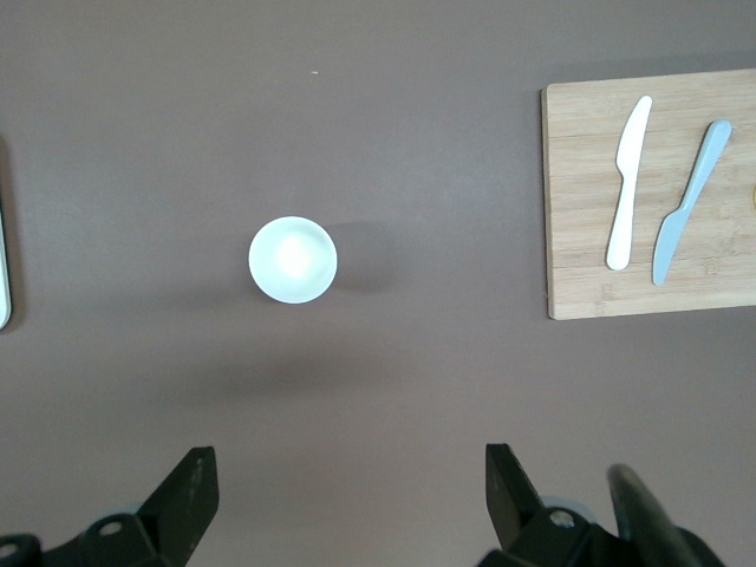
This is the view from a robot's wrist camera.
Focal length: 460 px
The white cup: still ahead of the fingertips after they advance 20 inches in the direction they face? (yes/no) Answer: no
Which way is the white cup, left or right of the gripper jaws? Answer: left
